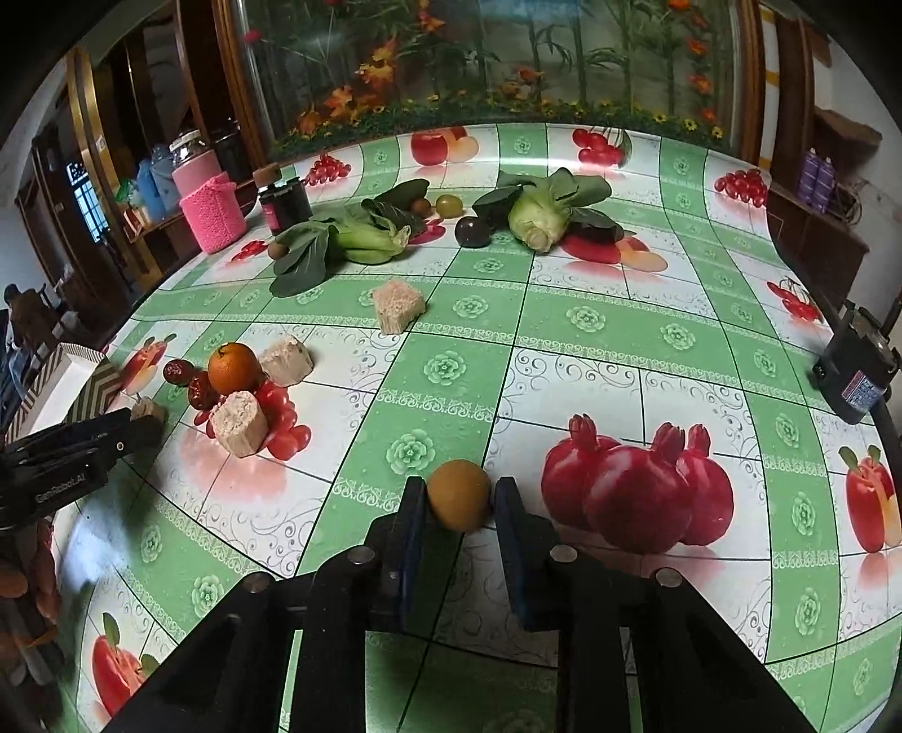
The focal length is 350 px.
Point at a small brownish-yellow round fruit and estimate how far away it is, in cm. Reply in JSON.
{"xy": [460, 495], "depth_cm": 11.1}
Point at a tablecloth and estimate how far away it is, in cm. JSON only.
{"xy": [592, 350], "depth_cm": 17.1}
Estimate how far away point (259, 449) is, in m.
0.154
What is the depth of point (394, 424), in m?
0.155
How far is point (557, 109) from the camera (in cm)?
75.5
